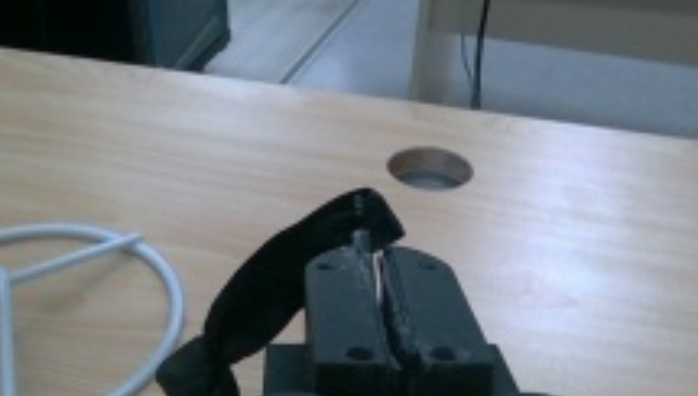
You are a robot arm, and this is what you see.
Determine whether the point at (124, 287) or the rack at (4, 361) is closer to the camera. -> The rack at (4, 361)
